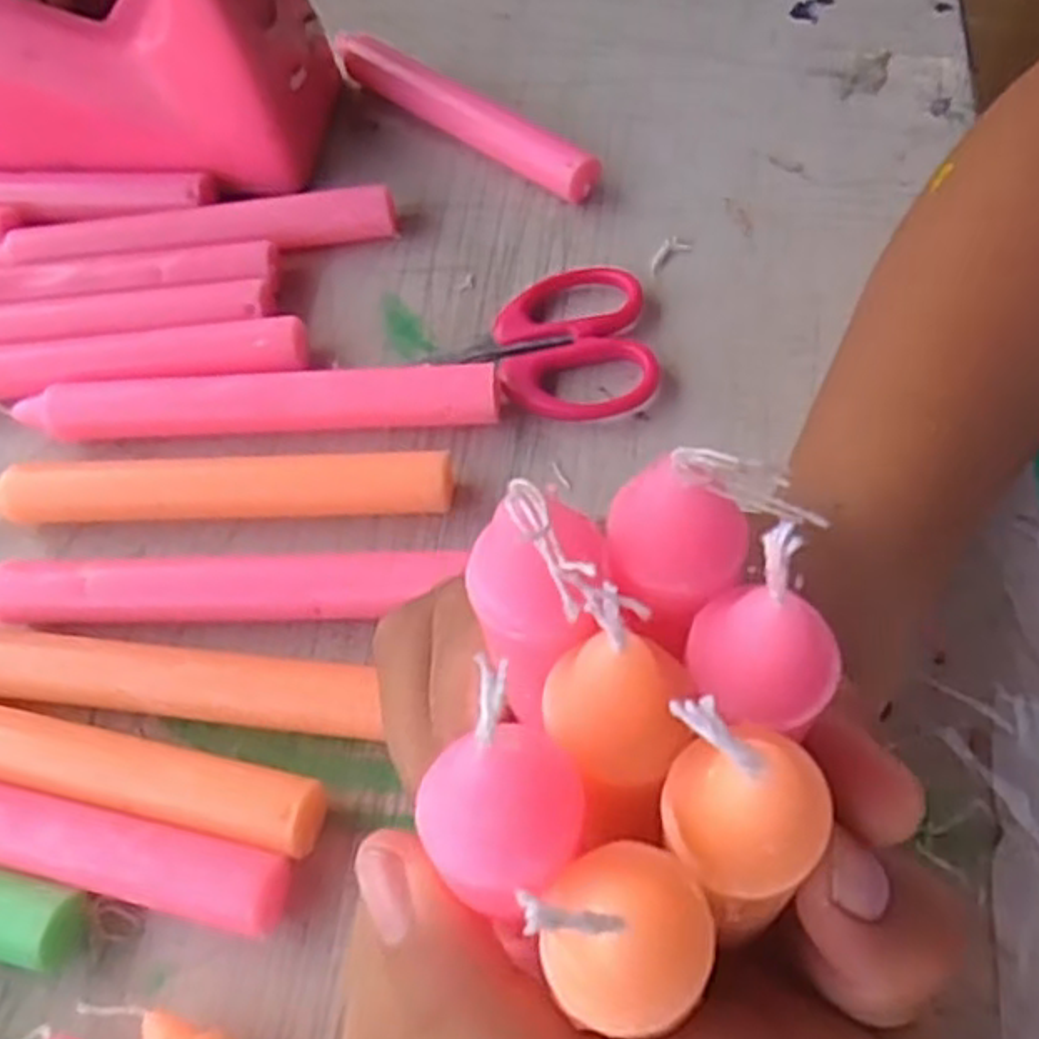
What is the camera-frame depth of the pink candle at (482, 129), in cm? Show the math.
Edge pixels: (331, 41), (596, 189)
Real span across the view ≈ 12.4 cm
Span in pixels = √((596 - 331)² + (189 - 41)²) = 304 px
Focal length ≈ 980 px
Distance = focal length × real span / span in pixels = 980 × 12.4 / 304 = 40.0 cm
